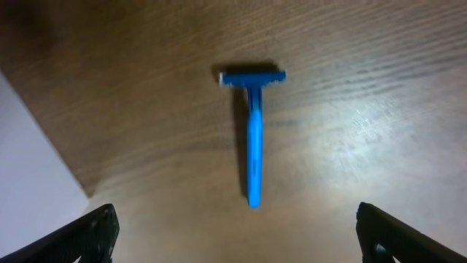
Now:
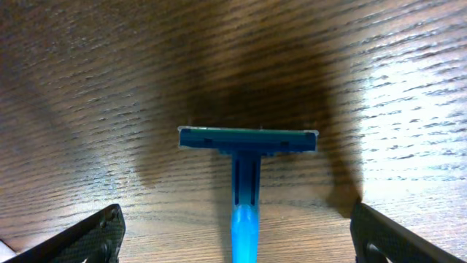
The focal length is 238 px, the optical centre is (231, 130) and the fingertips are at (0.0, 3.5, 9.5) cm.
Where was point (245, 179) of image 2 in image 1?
[255, 95]
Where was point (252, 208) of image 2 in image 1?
[259, 111]
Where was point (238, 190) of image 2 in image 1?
[250, 102]
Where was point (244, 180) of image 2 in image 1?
[254, 95]
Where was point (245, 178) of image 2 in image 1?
[255, 94]
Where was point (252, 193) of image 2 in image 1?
[259, 102]
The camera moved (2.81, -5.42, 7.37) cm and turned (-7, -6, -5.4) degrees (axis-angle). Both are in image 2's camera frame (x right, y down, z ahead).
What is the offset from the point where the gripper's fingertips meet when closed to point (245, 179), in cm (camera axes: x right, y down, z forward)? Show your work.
Match in image 1: (255, 95)
Lens distortion: small
With the camera's turn undone = (255, 95) rotated by (7, 6, 5.4) degrees = (286, 67)
Shift in y = 67 - 179 = -112 px
Pixels from centre = 67 - 130 = -63 px
Depth = (focal length * move down - pixels from centre * move ahead) / shift = (238 * (-5.42) - (-63) * 7.37) / (-112) = (-1289.96 - (-464.31)) / (-112) = -825.65 / (-112) = 7.4 cm
Right of the camera = (x - centre x) * depth / focal length = (245 - 231) * 7.4 / 238 = 0.4 cm
Down from the camera = (y - centre y) * depth / focal length = (179 - 130) * 7.4 / 238 = 1.5 cm
From the fingertips = (right, down, depth) - fingertips = (0.4, 1.5, 7.4) - (0.0, 3.5, 9.5) = (0.4, -2.0, -2.1) cm
Between the fingers? no
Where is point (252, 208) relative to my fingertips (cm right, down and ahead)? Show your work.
Match in image 1: (259, 111)
Lens distortion: small
With the camera's turn undone = (259, 111) rotated by (7, 6, 5.4) degrees = (289, 85)
Shift in y = 85 - 208 = -123 px
Pixels from centre = 85 - 130 = -45 px
Depth = (focal length * move down - pixels from centre * move ahead) / shift = (238 * (-5.42) - (-45) * 7.37) / (-123) = (-1289.96 - (-331.65)) / (-123) = -958.31 / (-123) = 7.8 cm
Right of the camera = (x - centre x) * depth / focal length = (252 - 231) * 7.8 / 238 = 0.7 cm
Down from the camera = (y - centre y) * depth / focal length = (208 - 130) * 7.8 / 238 = 2.6 cm
From the fingertips = (right, down, depth) - fingertips = (0.7, 2.6, 7.8) - (0.0, 3.5, 9.5) = (0.7, -0.9, -1.7) cm
Between the fingers? maybe
